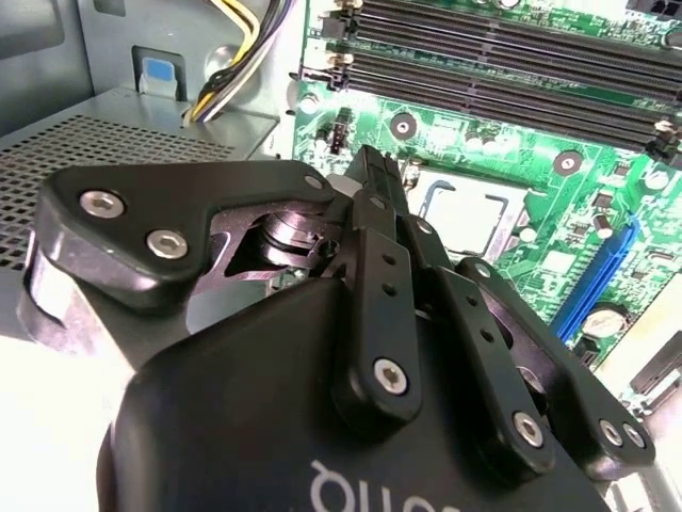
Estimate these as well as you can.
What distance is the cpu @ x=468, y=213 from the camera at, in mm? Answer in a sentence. From the viewpoint of this photo, the cpu @ x=468, y=213 is 205 millimetres away.
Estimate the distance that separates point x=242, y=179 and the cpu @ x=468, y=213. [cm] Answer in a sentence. The cpu @ x=468, y=213 lies at a distance from point x=242, y=179 of about 13.3 centimetres.
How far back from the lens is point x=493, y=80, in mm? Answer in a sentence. In this image, the depth of point x=493, y=80 is roughly 169 millimetres.
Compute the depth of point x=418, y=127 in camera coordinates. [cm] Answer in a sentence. Point x=418, y=127 has a depth from the camera of 19.0 centimetres.
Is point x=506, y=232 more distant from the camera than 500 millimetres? no
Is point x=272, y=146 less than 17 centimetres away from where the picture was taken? no
